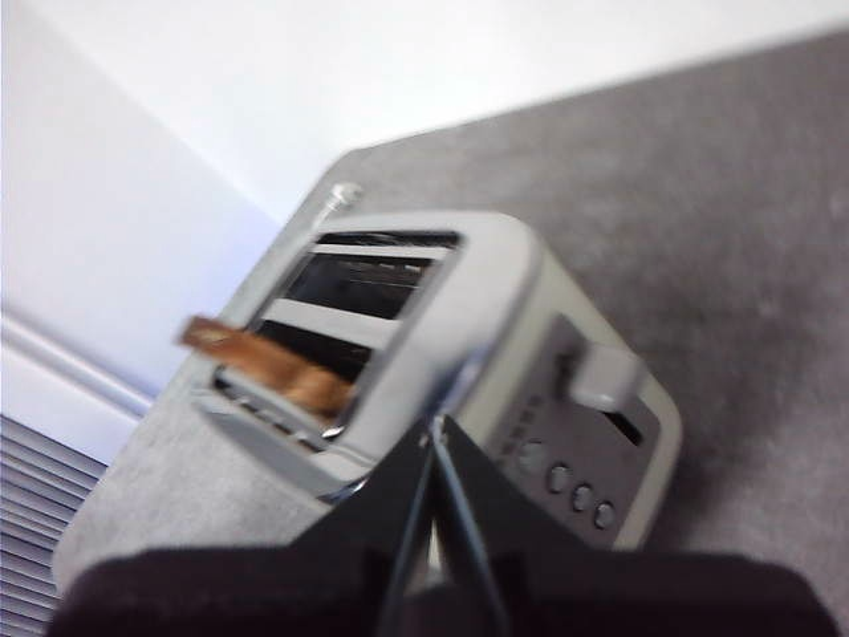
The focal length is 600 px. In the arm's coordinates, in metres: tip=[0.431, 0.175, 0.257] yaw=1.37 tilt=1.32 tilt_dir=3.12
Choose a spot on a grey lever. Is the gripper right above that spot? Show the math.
Grey lever: pixel (604, 378)
Where the gripper would land: below the image
Offset right in the image ≈ 0.017 m
Offset up in the image ≈ 0.092 m
Image right, in the arm's axes = (cos(yaw), sin(yaw)) = (cos(1.37), sin(1.37)) = (0.199, 0.980)
Image up, in the arm's axes = (-sin(yaw), cos(yaw)) = (-0.980, 0.199)
Move = offset right * image right + offset up * image up = 0.017 * (0.199, 0.980) + 0.092 * (-0.980, 0.199) = (-0.087, 0.035) m
Target = tip + move = (0.431, 0.175) + (-0.087, 0.035) = (0.344, 0.210) m
Distance to move = sqrt((-0.087)^2 + 0.035^2) = 0.094 m
Lined up (within 0.02 m)? 0.094 >= 0.02, so no
